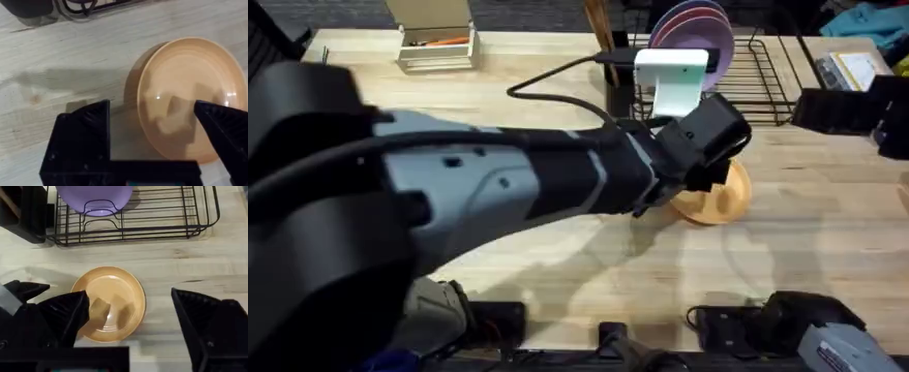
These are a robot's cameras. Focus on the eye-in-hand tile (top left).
Input: Estimate the distance between the camera and the plate near (x=189, y=98). Answer in inches. Leave out the unit.
Output: 11
Input: Estimate the distance between the camera and pixel (x=182, y=34). Answer in inches. Leave out the unit.
Output: 11
Input: Estimate the distance between the camera and pixel (x=73, y=23). Answer in inches. Leave out the unit.
Output: 10
